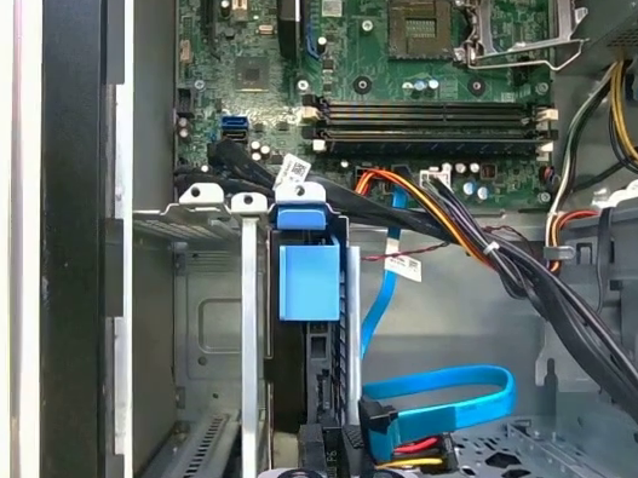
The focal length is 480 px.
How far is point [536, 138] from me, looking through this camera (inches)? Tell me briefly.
Point [536, 138] has a depth from the camera of 12.0 in.
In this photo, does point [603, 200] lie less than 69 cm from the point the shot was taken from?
Yep.
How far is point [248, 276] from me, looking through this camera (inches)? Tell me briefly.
The distance from the camera to point [248, 276] is 6.6 in.
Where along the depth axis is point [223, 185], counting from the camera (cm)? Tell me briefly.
The z-distance from the camera to point [223, 185] is 25.5 cm.
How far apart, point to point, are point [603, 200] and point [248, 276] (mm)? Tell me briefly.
Going straight from point [603, 200] to point [248, 276] covers 267 mm.
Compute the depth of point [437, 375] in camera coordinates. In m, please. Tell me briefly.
In this image, the depth of point [437, 375] is roughly 0.203 m.
